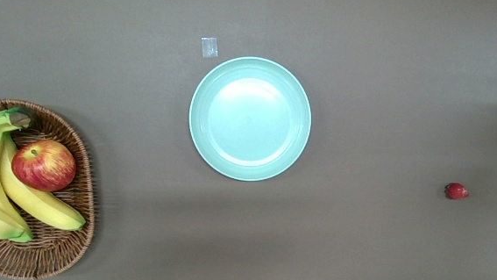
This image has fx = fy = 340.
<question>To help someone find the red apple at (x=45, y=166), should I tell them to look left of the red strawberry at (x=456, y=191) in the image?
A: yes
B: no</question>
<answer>A</answer>
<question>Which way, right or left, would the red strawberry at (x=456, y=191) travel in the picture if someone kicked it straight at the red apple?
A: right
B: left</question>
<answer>B</answer>
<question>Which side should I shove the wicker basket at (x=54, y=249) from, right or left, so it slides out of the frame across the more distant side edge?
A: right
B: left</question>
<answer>B</answer>
